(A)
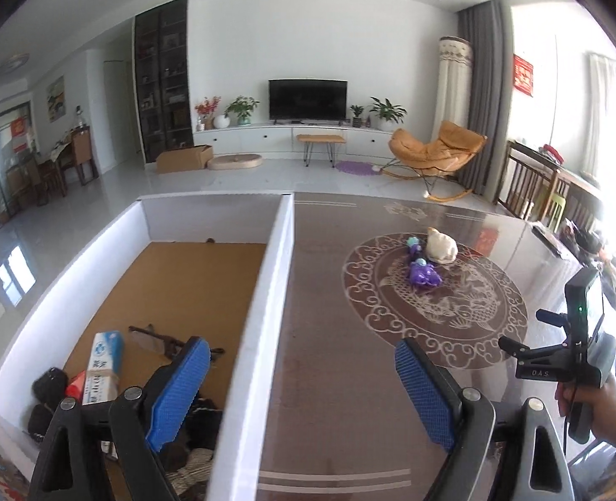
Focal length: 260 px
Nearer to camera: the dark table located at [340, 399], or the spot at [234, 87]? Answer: The dark table located at [340, 399].
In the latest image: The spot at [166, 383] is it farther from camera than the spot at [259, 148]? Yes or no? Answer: No.
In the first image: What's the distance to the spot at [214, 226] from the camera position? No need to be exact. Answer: Approximately 0.5 m.
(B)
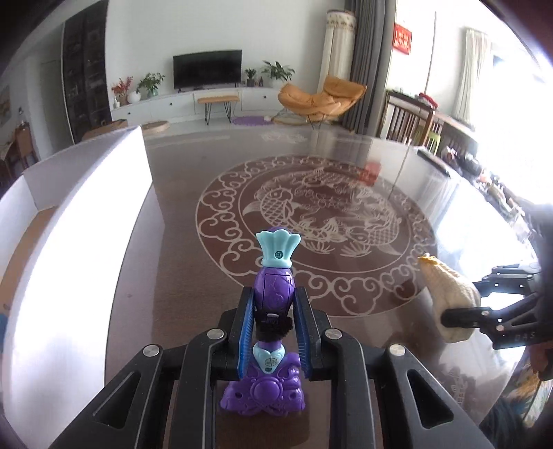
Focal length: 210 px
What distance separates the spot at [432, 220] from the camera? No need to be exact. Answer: Approximately 0.3 m.
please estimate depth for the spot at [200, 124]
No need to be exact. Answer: Approximately 2.1 m.
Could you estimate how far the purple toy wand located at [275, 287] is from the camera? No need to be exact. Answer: Approximately 0.1 m.
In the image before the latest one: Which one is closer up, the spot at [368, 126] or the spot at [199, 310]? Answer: The spot at [199, 310].
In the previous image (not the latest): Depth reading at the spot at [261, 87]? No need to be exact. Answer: Approximately 2.5 m.
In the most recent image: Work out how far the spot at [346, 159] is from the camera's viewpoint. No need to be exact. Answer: Approximately 0.4 m.
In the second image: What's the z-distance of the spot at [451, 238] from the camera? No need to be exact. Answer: Approximately 0.3 m.
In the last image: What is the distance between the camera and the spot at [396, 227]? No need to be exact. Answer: Approximately 0.3 m.
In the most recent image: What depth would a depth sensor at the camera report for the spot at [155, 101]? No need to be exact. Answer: Approximately 2.0 m.
